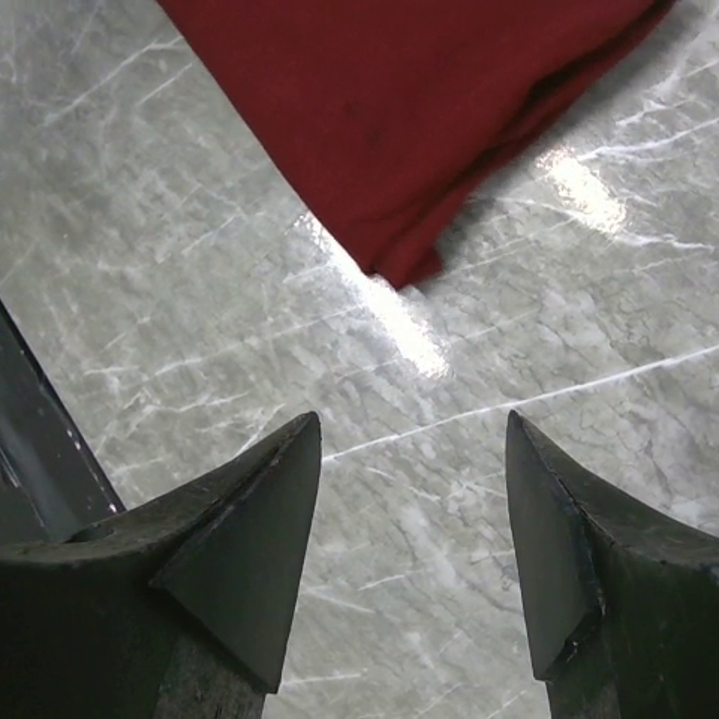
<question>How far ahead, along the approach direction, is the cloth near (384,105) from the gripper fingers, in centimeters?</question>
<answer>Looks like 22.5 cm.</answer>
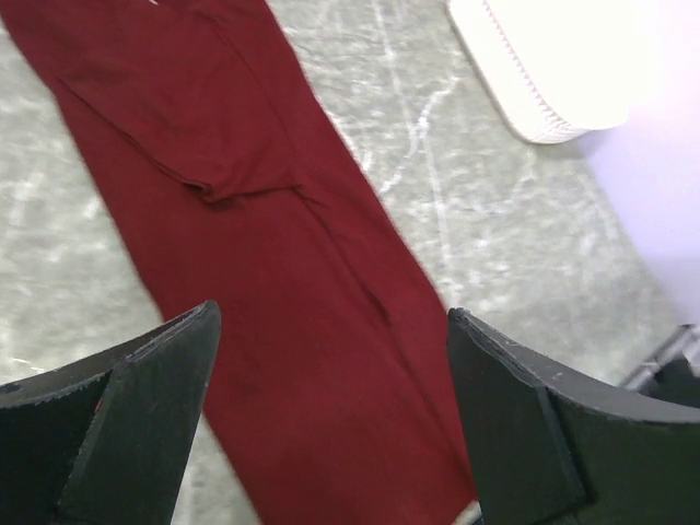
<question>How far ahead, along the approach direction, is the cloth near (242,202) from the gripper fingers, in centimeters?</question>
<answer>Looks like 21.6 cm.</answer>
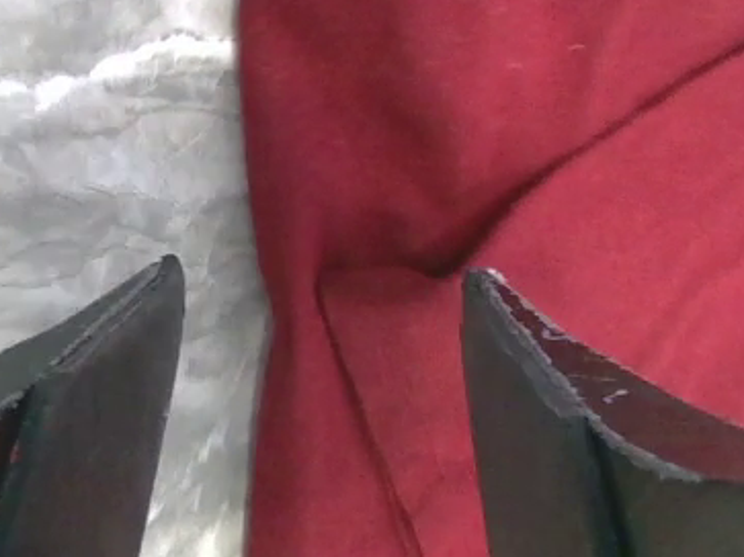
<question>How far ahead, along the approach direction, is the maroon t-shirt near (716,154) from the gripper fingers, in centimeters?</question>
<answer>Looks like 7.2 cm.</answer>
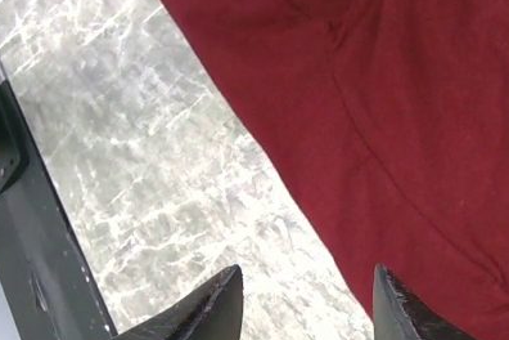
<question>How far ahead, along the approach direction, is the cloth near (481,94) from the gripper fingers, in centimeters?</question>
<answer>Looks like 15.0 cm.</answer>
